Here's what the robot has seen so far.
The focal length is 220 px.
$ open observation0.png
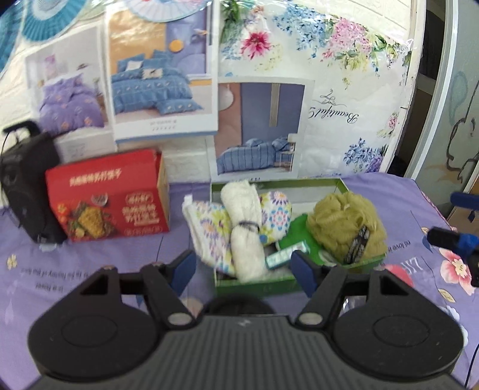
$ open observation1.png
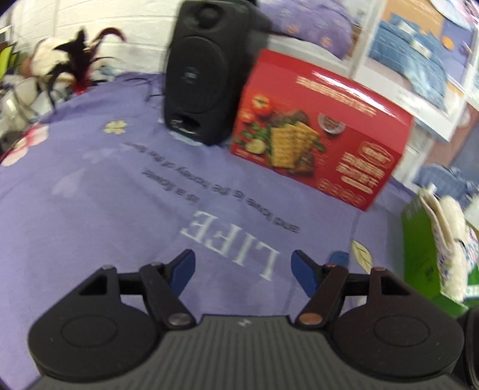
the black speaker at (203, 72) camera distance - 10.2 inches
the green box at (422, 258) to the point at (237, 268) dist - 9.3 inches
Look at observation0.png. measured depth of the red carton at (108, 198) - 12.8 inches
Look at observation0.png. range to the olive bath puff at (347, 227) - 11.4 inches
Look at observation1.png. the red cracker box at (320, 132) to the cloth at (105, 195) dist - 10.6 inches
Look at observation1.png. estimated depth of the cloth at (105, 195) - 8.4 inches
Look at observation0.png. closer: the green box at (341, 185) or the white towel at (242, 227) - the white towel
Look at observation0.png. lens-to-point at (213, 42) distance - 12.2 inches
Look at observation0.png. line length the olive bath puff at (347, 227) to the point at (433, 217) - 17.4 inches
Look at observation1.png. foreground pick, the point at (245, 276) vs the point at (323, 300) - the point at (323, 300)
